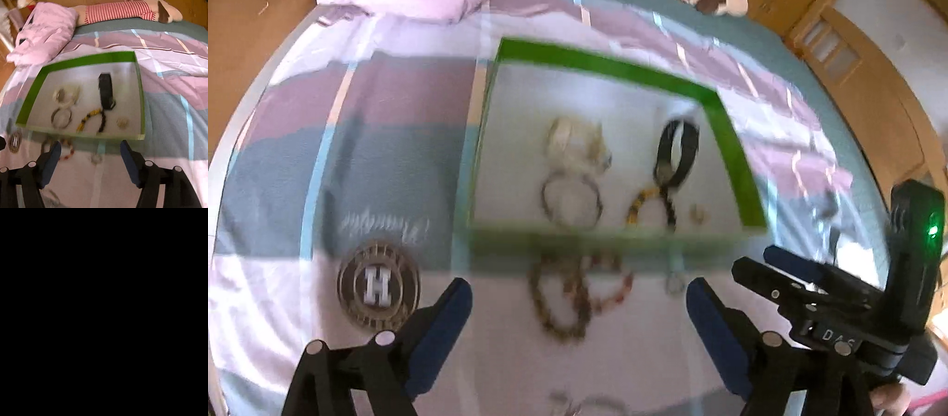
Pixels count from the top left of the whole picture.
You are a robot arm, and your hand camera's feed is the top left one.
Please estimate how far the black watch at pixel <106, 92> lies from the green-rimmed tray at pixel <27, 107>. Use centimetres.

20.5 centimetres.

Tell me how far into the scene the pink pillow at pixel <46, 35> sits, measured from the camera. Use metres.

0.425 metres.

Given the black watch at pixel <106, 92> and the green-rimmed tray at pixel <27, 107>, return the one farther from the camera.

The green-rimmed tray.

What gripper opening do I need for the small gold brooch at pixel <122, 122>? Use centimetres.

2.5 centimetres.

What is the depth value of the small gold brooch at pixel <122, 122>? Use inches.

8.6 inches.

